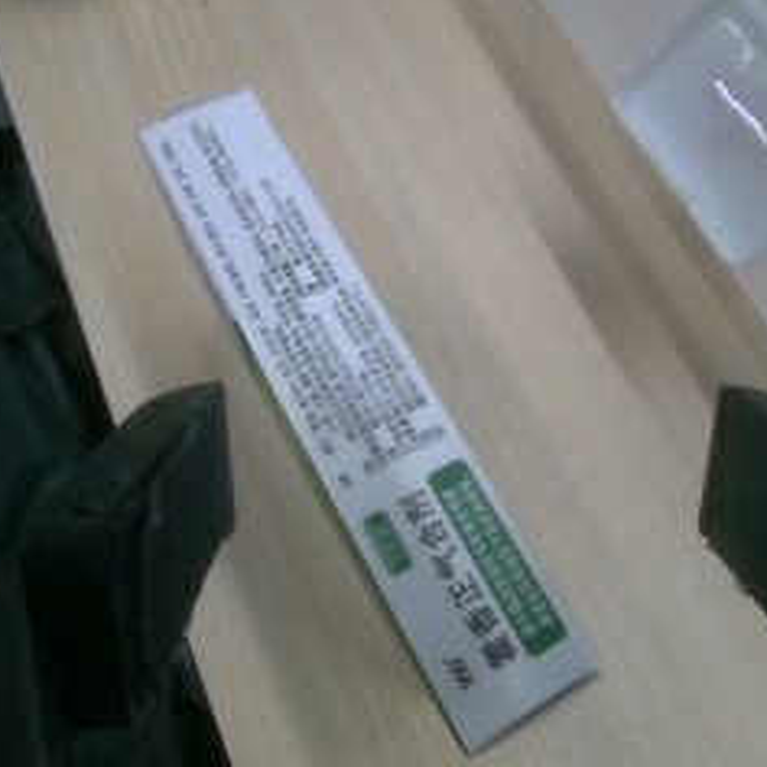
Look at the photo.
Test: the carton width greater than 1 centimeter? Format: JSON Answer: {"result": true}
Let me know the length of the carton. Use centimeters. No need to be exact. Format: JSON Answer: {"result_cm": 14}
